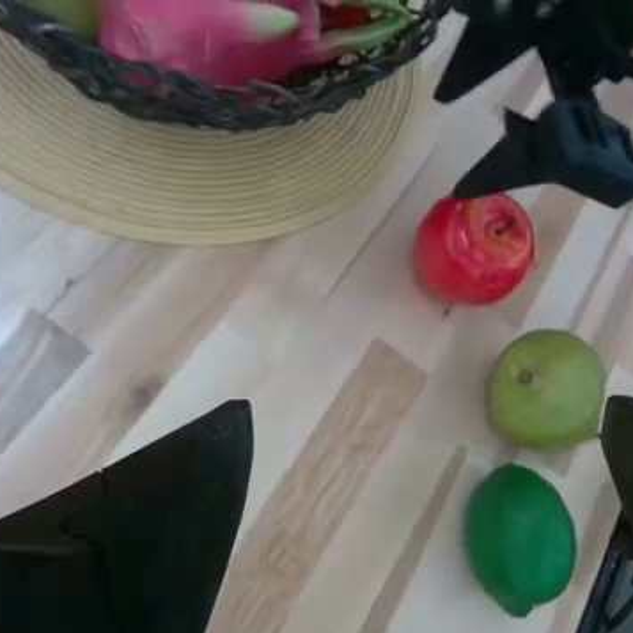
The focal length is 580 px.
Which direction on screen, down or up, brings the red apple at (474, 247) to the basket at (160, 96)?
up
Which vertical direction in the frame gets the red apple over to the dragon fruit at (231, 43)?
up
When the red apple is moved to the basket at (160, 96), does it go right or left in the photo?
left
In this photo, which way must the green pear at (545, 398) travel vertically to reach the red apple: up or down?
up
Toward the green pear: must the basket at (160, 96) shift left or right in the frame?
right
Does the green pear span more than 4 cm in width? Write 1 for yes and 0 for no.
1
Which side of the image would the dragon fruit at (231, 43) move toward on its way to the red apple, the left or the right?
right
